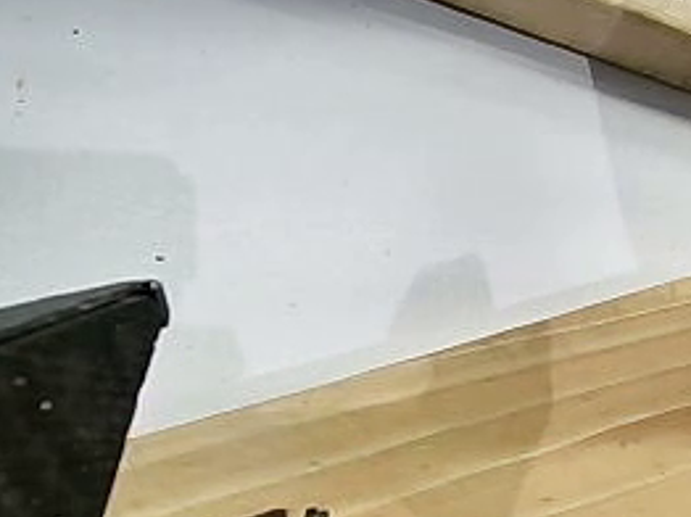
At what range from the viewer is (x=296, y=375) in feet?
0.586

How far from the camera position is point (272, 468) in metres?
0.149

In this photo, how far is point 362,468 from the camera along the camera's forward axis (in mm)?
150

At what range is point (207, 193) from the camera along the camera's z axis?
0.192m

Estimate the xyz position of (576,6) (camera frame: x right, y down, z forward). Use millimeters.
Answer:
(63, -69, 213)

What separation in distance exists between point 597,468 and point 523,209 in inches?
2.94

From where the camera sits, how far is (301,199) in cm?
19.6

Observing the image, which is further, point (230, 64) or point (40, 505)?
point (230, 64)

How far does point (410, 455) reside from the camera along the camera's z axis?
15.1cm

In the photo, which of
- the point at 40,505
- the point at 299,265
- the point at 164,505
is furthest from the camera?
the point at 299,265

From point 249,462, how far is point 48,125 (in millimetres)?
93

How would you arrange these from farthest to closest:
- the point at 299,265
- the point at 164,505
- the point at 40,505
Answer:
1. the point at 299,265
2. the point at 164,505
3. the point at 40,505

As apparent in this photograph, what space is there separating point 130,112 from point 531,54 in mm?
108

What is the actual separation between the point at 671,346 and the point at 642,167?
0.068 metres

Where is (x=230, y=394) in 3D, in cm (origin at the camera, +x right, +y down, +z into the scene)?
(-2.4, 2.9, 17.5)

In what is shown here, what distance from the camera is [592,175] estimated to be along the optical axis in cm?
21.2

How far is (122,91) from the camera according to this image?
199 mm

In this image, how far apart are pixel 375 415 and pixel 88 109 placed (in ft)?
0.327

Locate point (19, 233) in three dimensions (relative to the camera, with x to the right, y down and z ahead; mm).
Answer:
(-67, -5, 182)

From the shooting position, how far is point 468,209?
20.2cm

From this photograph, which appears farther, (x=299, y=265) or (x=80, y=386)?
(x=299, y=265)

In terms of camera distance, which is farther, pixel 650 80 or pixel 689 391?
pixel 650 80

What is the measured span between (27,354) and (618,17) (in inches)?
7.31
